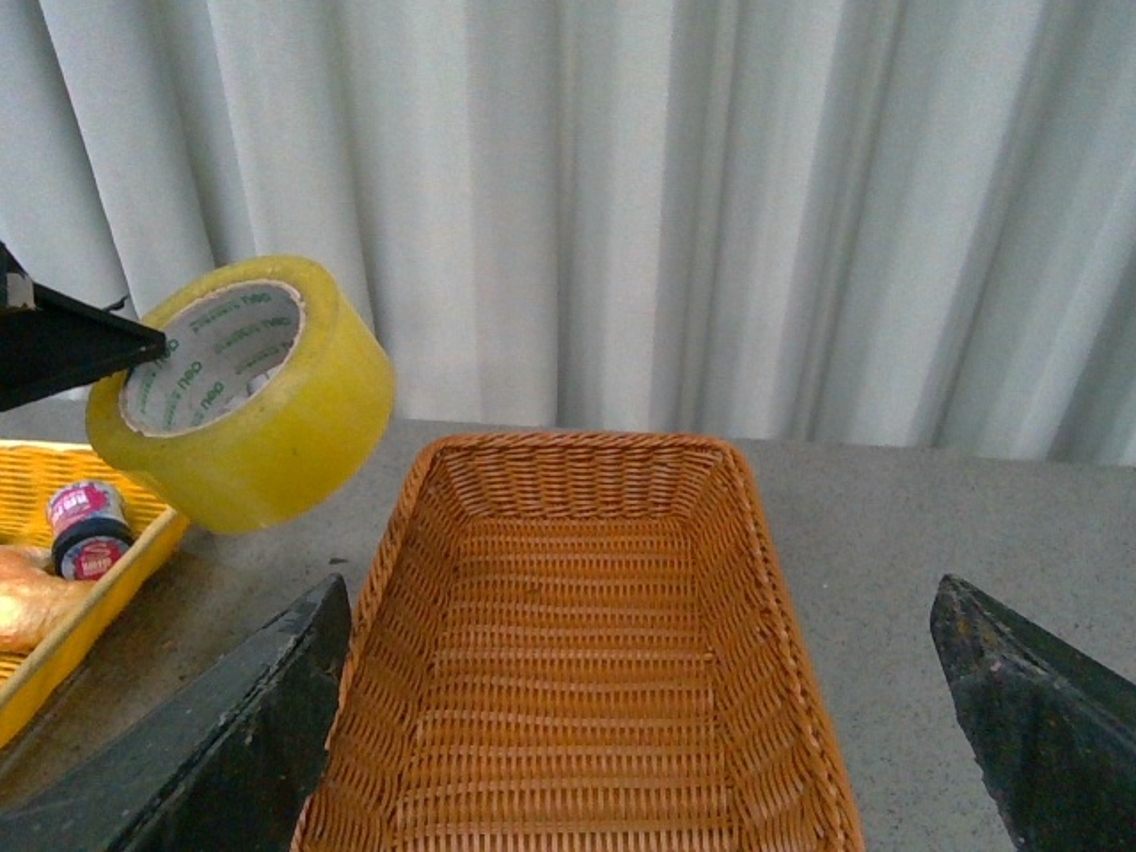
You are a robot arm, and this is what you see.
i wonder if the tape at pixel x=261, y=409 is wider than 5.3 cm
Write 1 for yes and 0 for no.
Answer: 1
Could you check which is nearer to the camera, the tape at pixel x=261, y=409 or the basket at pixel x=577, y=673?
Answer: The tape.
